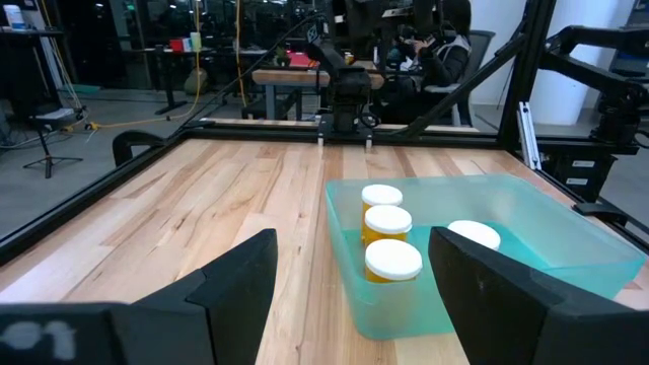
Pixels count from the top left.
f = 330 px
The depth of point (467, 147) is 75 cm.
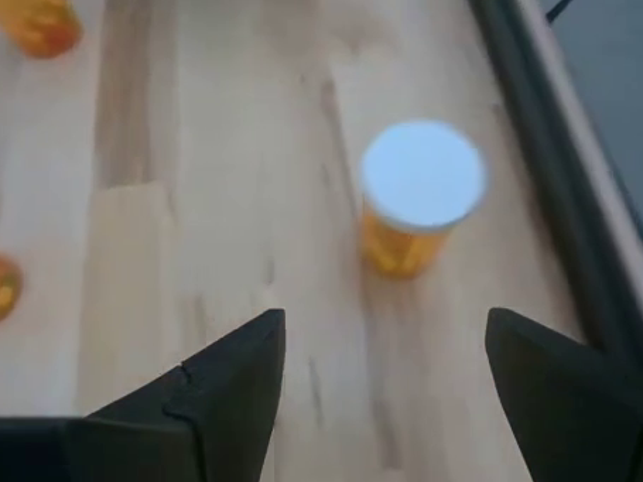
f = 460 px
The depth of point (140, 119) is 25 cm.
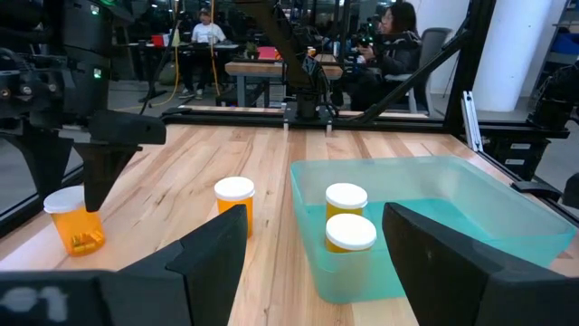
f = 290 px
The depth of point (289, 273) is 32 cm.
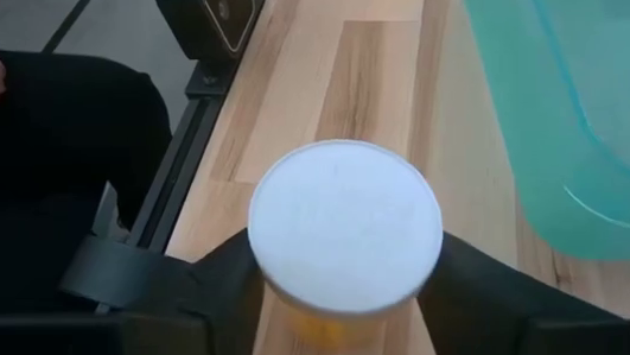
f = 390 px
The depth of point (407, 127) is 18 cm.
